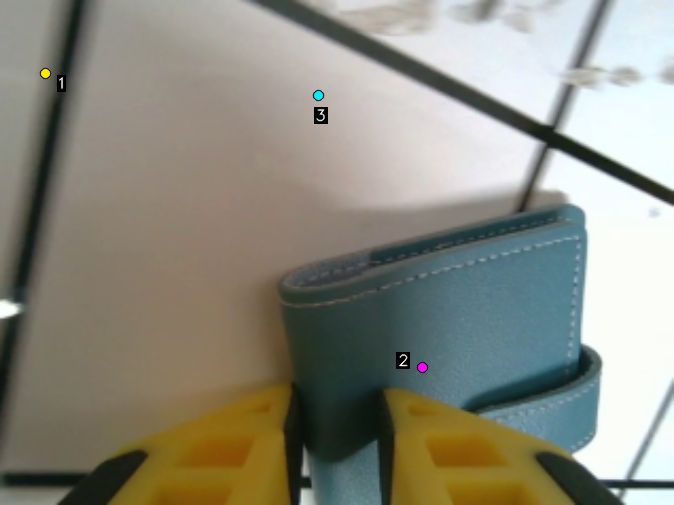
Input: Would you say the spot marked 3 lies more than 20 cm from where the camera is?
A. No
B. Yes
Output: A. No
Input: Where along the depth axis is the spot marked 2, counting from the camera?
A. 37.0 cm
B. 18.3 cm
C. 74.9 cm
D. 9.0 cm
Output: D. 9.0 cm
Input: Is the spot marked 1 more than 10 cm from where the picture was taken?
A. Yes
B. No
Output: B. No
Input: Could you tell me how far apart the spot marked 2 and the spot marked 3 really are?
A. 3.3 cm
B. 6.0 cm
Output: B. 6.0 cm
